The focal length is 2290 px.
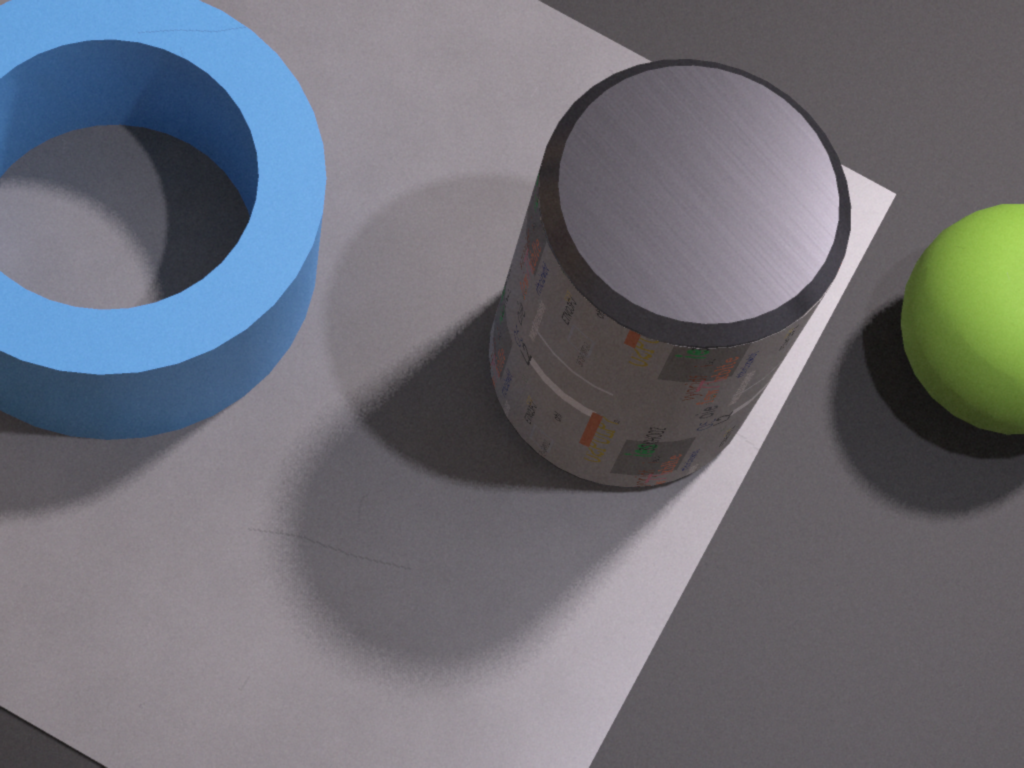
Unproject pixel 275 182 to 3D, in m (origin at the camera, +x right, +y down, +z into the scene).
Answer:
(-0.060, -0.051, 0.586)

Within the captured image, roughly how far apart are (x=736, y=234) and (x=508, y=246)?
12.5cm

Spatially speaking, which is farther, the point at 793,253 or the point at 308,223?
the point at 308,223

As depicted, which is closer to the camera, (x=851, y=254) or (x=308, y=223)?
(x=308, y=223)

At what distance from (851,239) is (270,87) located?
174mm

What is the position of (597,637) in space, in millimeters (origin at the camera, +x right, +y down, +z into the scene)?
(23, 67, 603)

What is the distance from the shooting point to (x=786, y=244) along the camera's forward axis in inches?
20.78

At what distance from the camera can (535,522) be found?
0.61 metres

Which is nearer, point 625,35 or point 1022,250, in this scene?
point 1022,250

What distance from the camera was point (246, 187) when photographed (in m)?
0.62

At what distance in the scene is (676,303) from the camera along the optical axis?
0.52 meters

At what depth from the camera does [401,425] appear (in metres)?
0.62

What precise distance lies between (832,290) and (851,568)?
3.20 inches

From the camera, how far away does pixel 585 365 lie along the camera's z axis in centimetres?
55.0

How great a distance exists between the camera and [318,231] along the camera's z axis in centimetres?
58.7

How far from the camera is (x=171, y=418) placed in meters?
0.60

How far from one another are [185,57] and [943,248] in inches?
8.11

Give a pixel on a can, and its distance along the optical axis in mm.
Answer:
(664, 269), 522 mm
